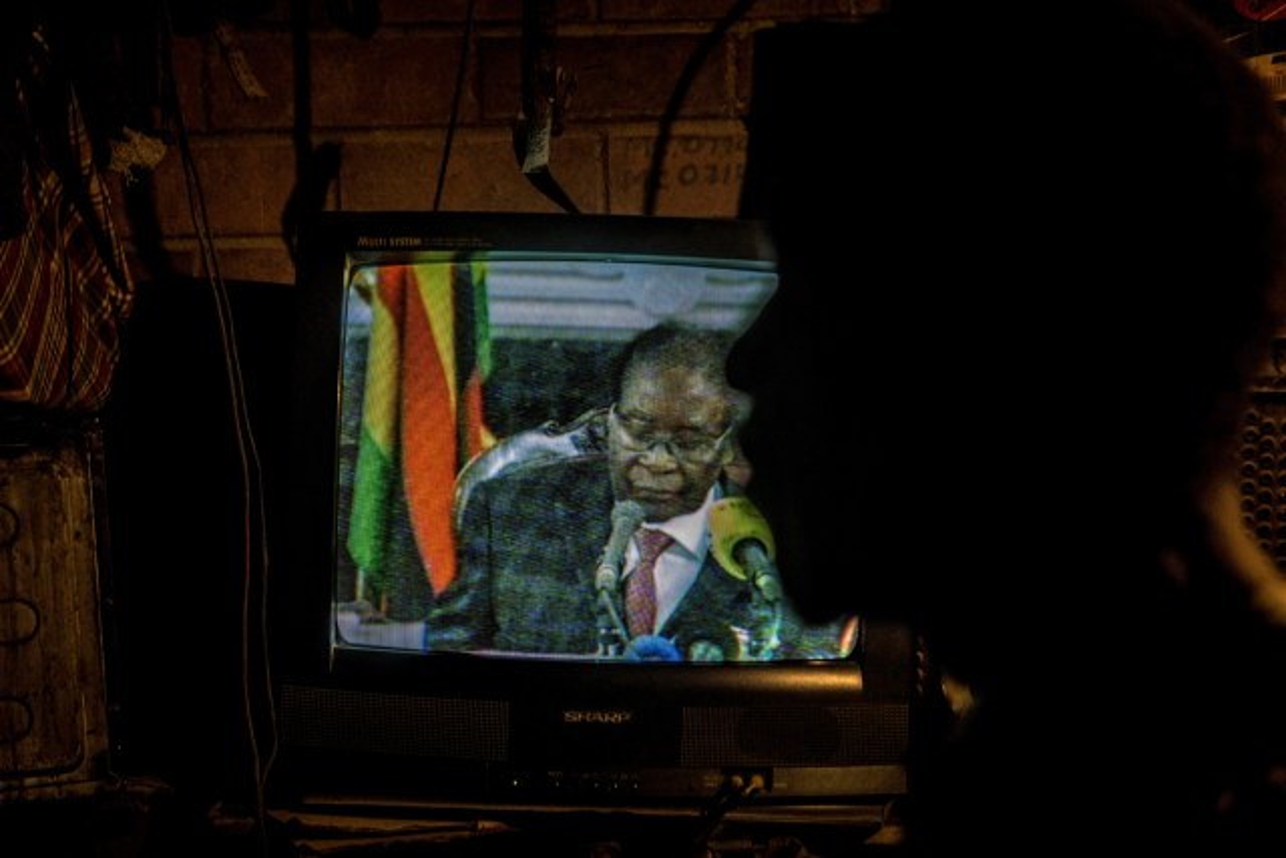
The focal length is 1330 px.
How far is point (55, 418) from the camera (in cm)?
102.5
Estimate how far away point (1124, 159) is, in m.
0.647
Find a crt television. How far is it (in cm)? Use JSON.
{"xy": [424, 429], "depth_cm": 102.8}
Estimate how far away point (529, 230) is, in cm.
102.4
